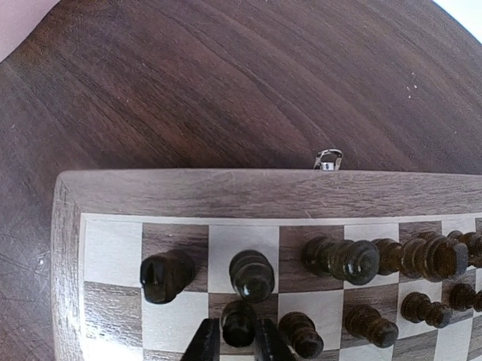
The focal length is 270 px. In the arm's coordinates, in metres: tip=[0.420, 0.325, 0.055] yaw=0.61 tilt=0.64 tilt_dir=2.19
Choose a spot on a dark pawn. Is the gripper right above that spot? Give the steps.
Dark pawn: pixel (296, 328)
Where the gripper would land: (237, 331)
Offset right in the image ≈ 0.024 m
Offset up in the image ≈ -0.001 m
Image right, in the arm's axes = (cos(yaw), sin(yaw)) = (cos(0.61), sin(0.61)) = (0.820, 0.573)
Image up, in the arm's axes = (-sin(yaw), cos(yaw)) = (-0.573, 0.820)
Move = offset right × image right + offset up × image up = 0.024 × (0.820, 0.573) + (-0.001) × (-0.573, 0.820) = (0.020, 0.013) m
Goal = tip + move = (0.420, 0.325) + (0.020, 0.013) = (0.440, 0.338) m
Length of the move = √(0.020² + 0.013²) = 0.024 m
Lined up (within 0.02 m)? 0.024 ≥ 0.02, so no
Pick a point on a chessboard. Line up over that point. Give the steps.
Chessboard: pixel (116, 218)
Where the gripper would land: (237, 331)
Offset right in the image ≈ -0.055 m
Offset up in the image ≈ 0.047 m
Image right, in the arm's axes = (cos(yaw), sin(yaw)) = (cos(0.61), sin(0.61)) = (0.820, 0.573)
Image up, in the arm's axes = (-sin(yaw), cos(yaw)) = (-0.573, 0.820)
Move = offset right × image right + offset up × image up = -0.055 × (0.820, 0.573) + 0.047 × (-0.573, 0.820) = (-0.072, 0.007) m
Goal = tip + move = (0.420, 0.325) + (-0.072, 0.007) = (0.348, 0.332) m
Length of the move = √((-0.072)² + 0.007²) = 0.072 m
Lined up before the move (within 0.02 m)? 0.072 ≥ 0.02, so no
